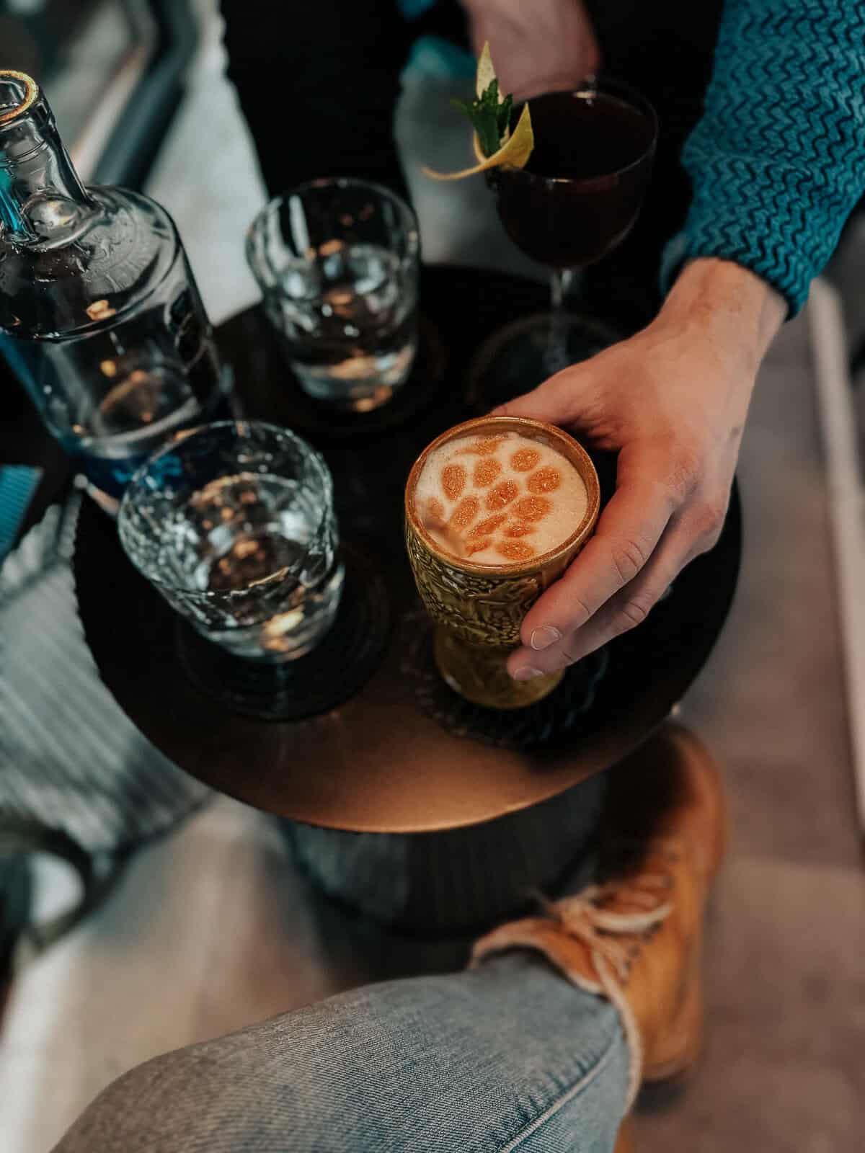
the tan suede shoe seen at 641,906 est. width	11.2cm.
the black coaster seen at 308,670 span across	8.3cm.
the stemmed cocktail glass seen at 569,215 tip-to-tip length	14.1cm.
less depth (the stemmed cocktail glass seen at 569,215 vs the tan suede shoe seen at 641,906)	The stemmed cocktail glass.
